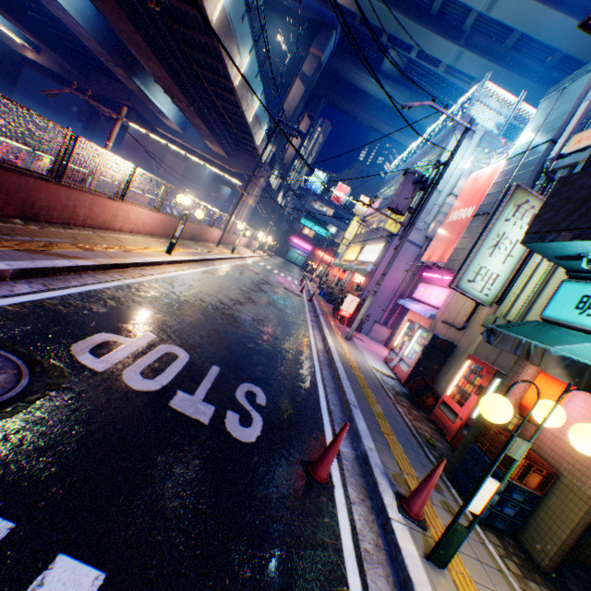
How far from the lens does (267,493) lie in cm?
325

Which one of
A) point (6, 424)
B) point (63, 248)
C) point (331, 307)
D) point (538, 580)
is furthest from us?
point (331, 307)

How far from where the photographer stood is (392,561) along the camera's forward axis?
3189mm

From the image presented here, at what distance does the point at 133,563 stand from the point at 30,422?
1.57m

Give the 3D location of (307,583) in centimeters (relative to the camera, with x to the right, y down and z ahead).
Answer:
(10, 250, 257)

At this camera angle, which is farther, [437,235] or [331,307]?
[331,307]

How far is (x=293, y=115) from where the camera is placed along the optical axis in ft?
107

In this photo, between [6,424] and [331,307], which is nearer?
[6,424]

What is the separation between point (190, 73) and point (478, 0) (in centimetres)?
2003

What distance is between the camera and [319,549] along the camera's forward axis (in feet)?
9.61

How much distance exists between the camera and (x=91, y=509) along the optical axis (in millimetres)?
2277

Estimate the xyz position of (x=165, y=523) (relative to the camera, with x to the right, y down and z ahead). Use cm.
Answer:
(-108, 189, 245)

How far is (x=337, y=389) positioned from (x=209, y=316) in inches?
146

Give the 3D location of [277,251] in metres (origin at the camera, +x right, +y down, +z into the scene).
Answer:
(-4.04, -9.83, 66.25)

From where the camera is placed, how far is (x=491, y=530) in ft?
14.6

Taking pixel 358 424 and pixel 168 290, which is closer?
pixel 358 424

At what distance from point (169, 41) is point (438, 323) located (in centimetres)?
1942

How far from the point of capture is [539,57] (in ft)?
76.1

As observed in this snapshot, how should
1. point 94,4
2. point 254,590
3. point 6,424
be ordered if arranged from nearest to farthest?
point 254,590, point 6,424, point 94,4

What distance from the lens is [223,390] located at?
15.5ft

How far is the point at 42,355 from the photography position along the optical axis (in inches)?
138

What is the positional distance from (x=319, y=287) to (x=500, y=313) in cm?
2352

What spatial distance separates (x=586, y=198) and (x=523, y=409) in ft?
10.8
